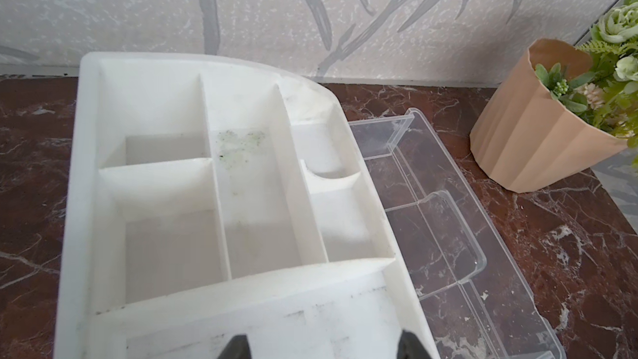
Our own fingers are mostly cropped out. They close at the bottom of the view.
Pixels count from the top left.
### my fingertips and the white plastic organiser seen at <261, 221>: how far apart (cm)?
~13.3 centimetres

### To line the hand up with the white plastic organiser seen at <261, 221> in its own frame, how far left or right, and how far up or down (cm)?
4.1 centimetres left; 4.4 centimetres down

